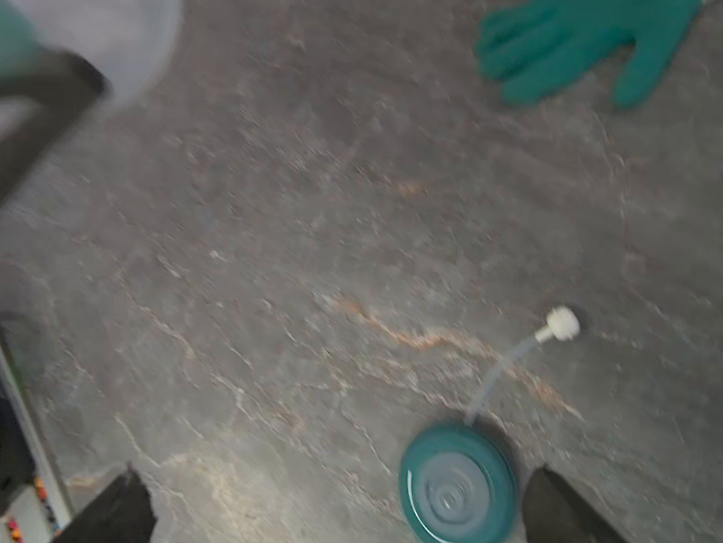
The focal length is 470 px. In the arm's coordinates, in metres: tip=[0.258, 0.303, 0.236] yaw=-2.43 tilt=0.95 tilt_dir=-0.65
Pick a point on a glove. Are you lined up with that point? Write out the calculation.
Glove: at (635, 2)
Spot straight below the gripper: (433, 491)
Gap right in the image ~ 0.179 m
Gap up in the image ~ 0.315 m
Image right, in the arm's axes = (cos(yaw), sin(yaw)) = (cos(-2.43), sin(-2.43)) = (-0.757, -0.653)
Image up, in the arm's axes = (-sin(yaw), cos(yaw)) = (0.653, -0.757)
Move = gap right * image right + gap up * image up = 0.179 * (-0.757, -0.653) + 0.315 * (0.653, -0.757) = (0.070, -0.355) m
Target = tip + move = (0.258, 0.303) + (0.070, -0.355) = (0.328, -0.052) m
Distance to move = sqrt(0.070**2 + (-0.355)**2) = 0.362 m
Lined up (within 0.02 m)? 0.362 >= 0.02, so no
